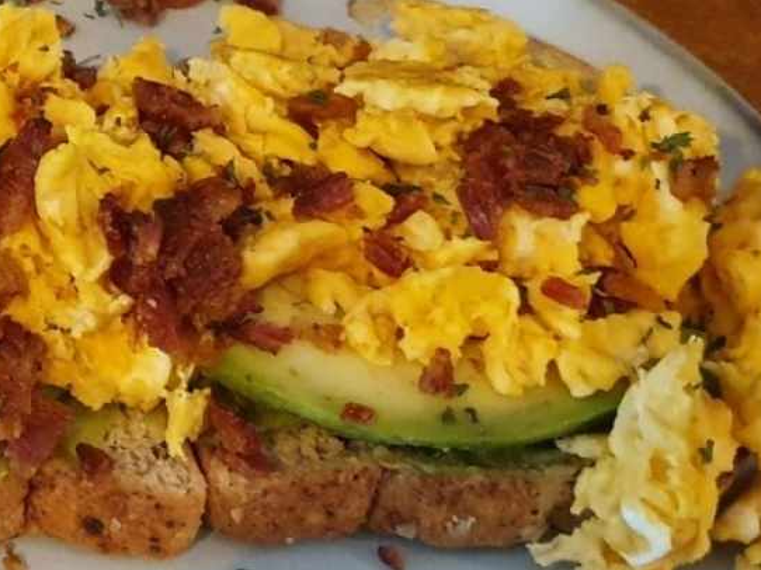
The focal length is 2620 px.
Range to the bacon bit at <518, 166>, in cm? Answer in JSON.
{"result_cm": 46.0}
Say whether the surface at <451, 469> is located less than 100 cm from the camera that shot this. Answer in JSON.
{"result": true}
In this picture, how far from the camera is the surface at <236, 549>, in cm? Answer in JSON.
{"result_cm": 46.3}
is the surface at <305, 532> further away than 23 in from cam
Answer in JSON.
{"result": false}
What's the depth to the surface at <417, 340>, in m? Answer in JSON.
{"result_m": 0.448}
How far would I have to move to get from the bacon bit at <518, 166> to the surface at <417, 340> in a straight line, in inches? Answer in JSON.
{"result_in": 1.5}
